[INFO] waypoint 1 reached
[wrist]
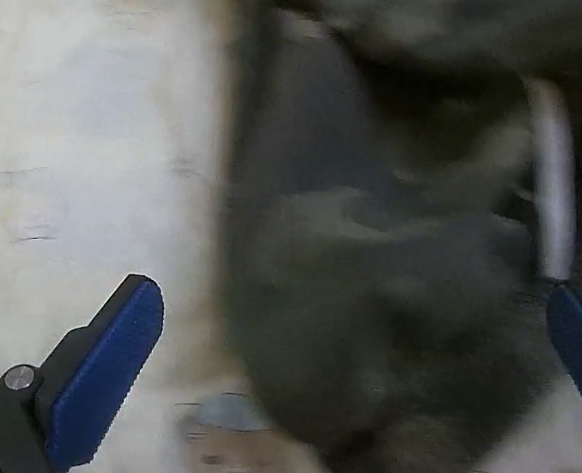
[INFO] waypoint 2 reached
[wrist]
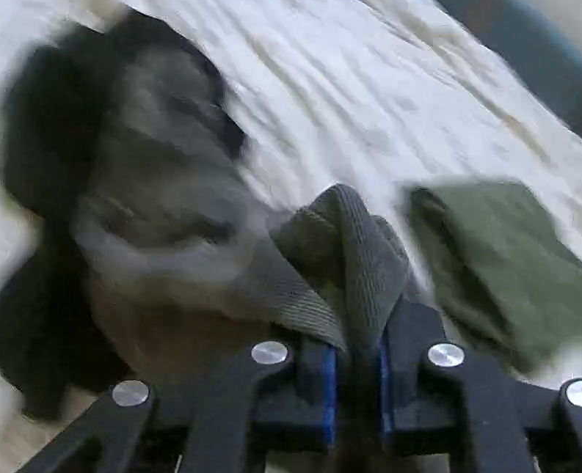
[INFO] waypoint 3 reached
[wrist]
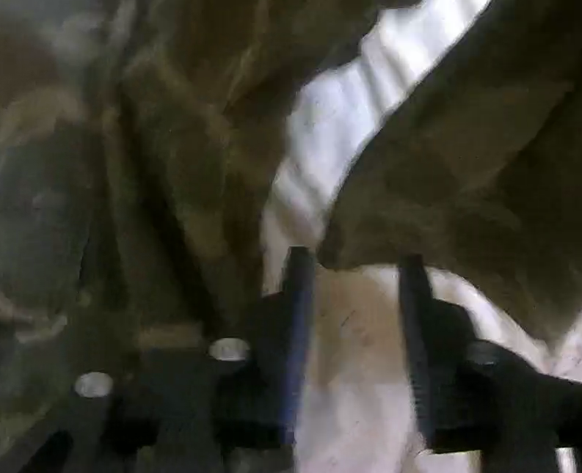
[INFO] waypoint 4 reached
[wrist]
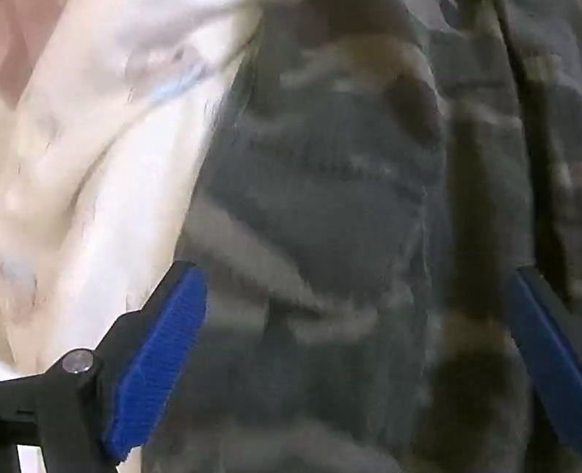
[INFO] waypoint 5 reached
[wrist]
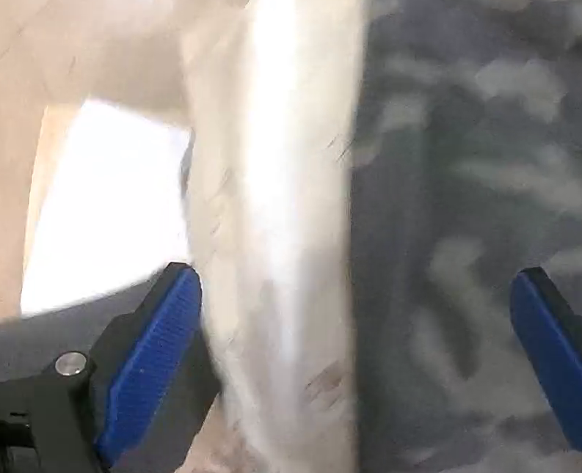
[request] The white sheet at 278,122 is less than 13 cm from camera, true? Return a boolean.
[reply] False
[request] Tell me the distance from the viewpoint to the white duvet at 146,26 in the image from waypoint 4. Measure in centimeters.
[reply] 22.4 cm.
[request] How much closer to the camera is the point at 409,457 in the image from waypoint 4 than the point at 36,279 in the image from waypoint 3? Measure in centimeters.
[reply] 5.7 cm.
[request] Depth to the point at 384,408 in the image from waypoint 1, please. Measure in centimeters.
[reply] 15.7 cm.
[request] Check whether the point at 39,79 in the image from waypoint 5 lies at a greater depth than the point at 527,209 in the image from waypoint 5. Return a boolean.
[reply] True
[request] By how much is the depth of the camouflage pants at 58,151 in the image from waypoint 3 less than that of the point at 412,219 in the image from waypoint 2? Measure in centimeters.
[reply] 38.4 cm.
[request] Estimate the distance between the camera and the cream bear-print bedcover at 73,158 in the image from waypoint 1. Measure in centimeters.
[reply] 23.0 cm.
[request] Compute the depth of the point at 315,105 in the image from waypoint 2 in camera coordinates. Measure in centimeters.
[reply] 74.7 cm.
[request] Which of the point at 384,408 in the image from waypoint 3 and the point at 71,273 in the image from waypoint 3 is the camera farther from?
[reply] The point at 384,408 in the image from waypoint 3.
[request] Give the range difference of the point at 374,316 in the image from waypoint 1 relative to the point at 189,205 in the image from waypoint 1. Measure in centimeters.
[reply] -7.0 cm.
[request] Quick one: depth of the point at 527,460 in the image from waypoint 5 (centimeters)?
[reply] 17.7 cm.
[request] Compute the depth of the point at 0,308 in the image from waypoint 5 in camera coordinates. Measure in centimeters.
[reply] 73.2 cm.
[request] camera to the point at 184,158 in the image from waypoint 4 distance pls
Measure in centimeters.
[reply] 23.4 cm.
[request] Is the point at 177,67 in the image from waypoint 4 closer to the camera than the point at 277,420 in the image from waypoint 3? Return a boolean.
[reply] False
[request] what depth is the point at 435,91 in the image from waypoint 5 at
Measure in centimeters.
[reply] 17.3 cm.
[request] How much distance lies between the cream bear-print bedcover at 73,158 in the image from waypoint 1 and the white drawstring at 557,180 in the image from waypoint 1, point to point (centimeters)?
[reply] 24.2 cm.
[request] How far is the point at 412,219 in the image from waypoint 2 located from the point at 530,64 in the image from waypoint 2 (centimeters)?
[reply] 80.8 cm.
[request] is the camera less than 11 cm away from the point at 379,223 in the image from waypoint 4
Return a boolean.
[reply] False
